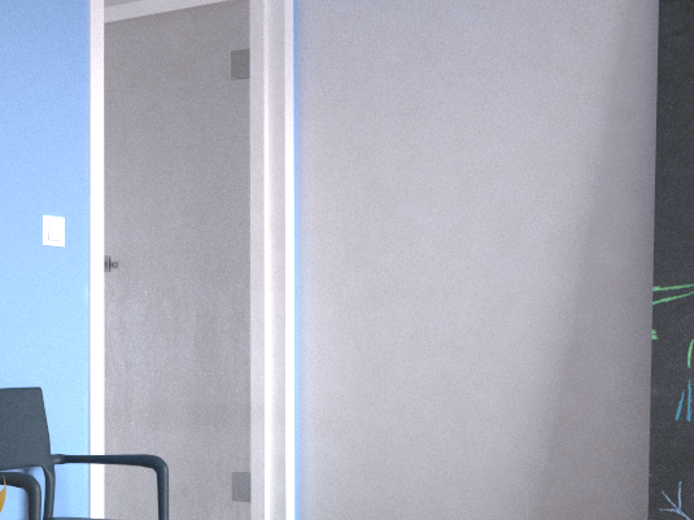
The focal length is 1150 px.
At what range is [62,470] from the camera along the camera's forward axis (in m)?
3.04

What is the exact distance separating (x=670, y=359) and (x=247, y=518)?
62.4 inches

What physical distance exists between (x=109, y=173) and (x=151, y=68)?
1.40ft

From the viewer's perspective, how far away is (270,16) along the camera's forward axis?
13.5 ft

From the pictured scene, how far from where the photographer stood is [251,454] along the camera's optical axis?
3.99 metres

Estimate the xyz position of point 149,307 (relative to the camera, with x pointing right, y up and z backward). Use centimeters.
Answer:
(-73, -18, -424)

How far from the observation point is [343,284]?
13.1ft

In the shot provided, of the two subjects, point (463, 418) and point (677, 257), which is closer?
point (677, 257)

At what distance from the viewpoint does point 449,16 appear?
385 cm

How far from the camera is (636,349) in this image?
346cm

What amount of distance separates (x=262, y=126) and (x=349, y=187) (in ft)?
1.24

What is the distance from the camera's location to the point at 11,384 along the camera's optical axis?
114 inches

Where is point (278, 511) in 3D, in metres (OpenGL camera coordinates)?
(-0.24, -0.88, -3.96)

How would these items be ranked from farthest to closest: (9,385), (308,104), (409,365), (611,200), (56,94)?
1. (308,104)
2. (409,365)
3. (611,200)
4. (56,94)
5. (9,385)

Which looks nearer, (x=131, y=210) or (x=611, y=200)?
(x=611, y=200)

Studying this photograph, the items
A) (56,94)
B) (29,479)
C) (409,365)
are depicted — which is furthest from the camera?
(409,365)

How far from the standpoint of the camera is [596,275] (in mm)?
3536

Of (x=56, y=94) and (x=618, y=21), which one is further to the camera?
(x=618, y=21)

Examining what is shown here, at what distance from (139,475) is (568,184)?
1.89 m

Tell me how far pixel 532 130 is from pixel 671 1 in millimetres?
546

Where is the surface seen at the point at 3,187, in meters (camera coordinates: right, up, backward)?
(-0.88, 0.19, -2.91)

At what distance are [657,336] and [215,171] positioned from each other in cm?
169

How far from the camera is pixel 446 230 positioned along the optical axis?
12.5ft
